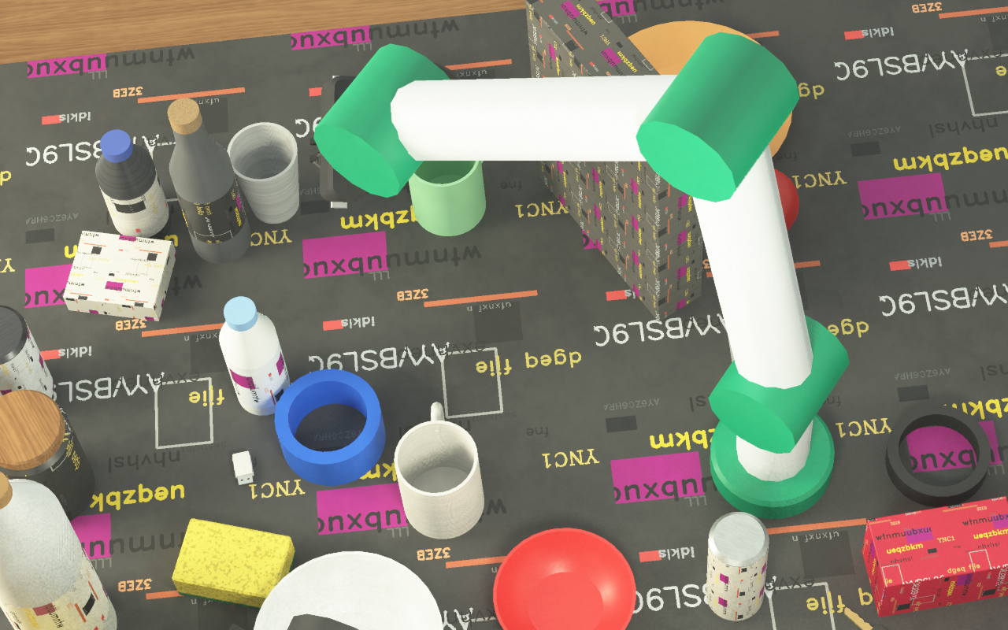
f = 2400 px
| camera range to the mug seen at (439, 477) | 2.30 m |
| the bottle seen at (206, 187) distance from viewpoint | 2.32 m |
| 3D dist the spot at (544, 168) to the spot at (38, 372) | 0.54 m |
